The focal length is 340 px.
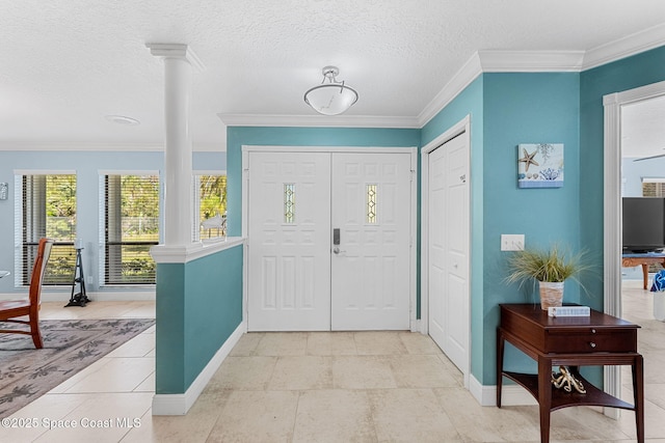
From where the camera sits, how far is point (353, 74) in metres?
2.67

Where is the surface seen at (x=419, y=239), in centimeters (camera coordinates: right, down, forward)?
(100, 20, 386)

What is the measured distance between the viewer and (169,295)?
7.30 ft

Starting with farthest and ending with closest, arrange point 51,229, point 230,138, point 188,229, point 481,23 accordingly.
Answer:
point 51,229 > point 230,138 > point 188,229 > point 481,23

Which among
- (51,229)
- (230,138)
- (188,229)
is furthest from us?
(51,229)

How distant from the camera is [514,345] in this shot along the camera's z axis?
7.22 ft

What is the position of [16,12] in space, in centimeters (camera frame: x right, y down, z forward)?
(-176, -116, 187)

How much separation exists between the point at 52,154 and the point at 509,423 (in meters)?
6.69

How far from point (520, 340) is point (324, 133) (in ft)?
9.00

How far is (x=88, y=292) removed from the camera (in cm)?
524

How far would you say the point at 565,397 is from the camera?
198 cm

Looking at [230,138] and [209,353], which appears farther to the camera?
[230,138]

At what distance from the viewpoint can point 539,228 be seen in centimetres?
239

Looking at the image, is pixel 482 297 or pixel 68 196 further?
pixel 68 196

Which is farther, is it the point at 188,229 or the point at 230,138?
the point at 230,138

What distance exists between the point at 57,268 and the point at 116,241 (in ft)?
3.31

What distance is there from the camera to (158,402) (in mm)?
2232

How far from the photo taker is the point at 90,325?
4086 millimetres

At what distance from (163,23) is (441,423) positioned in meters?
3.01

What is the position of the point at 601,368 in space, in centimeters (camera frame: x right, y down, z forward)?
(186, 102, 233)

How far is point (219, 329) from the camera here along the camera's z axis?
9.87 ft

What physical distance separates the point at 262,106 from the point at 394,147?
1522 millimetres

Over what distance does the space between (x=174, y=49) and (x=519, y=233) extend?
8.83 feet
